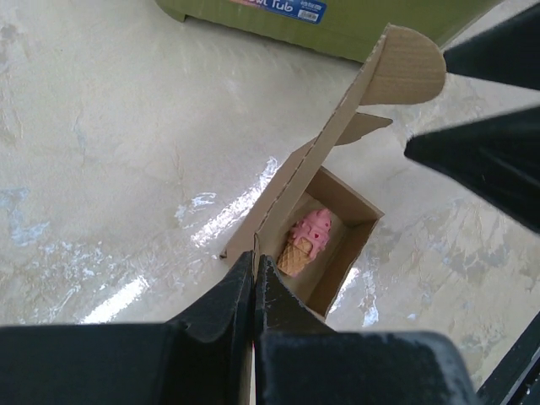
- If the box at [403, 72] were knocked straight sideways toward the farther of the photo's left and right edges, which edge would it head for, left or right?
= left
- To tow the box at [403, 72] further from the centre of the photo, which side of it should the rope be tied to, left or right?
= right
